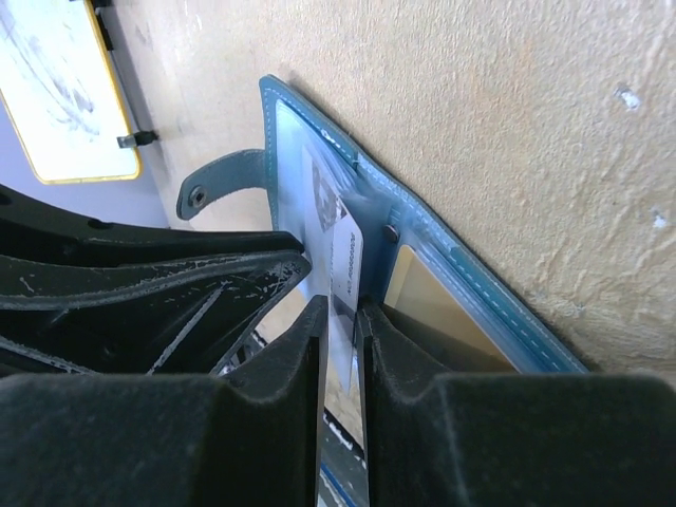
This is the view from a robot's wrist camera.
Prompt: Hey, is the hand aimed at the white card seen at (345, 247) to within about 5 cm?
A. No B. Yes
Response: B.

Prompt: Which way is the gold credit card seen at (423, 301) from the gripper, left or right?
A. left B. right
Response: B.

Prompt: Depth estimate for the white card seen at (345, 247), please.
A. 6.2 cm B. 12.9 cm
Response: B.

